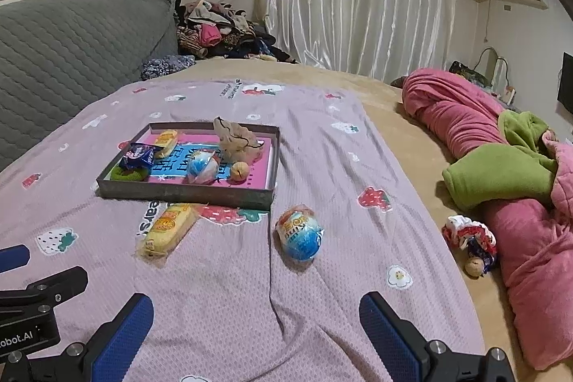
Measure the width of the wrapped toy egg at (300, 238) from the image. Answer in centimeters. 5.0
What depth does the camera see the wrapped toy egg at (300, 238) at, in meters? 0.266
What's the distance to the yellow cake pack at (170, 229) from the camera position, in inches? 11.2
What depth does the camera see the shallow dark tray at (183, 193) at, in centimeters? 36.4
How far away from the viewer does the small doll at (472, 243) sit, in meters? 0.305
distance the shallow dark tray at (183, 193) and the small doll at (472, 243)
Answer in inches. 19.0
